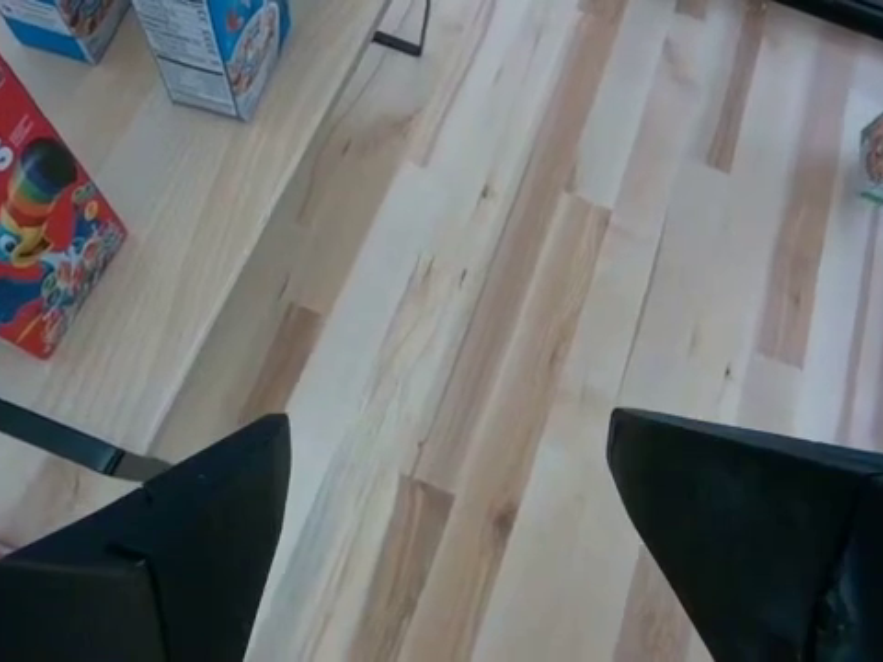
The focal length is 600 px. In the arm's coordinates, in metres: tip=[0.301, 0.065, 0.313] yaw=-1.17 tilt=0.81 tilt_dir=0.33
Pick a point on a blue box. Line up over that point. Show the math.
Blue box: pixel (67, 28)
Where the gripper would land: (373, 578)
Offset right in the image: about -0.166 m
Offset up in the image: about 0.236 m
Image right, in the arm's axes = (cos(yaw), sin(yaw)) = (cos(-1.17), sin(-1.17)) = (0.390, -0.921)
Image up, in the arm's axes = (-sin(yaw), cos(yaw)) = (0.921, 0.390)
Move = offset right * image right + offset up * image up = -0.166 * (0.390, -0.921) + 0.236 * (0.921, 0.390) = (0.153, 0.245) m
New position = tip + move = (0.301, 0.065) + (0.153, 0.245) = (0.454, 0.310) m
Length of the move = sqrt(0.153^2 + 0.245^2) = 0.289 m
Lined up to begin with (within 0.02 m)? 0.289 >= 0.02, so no
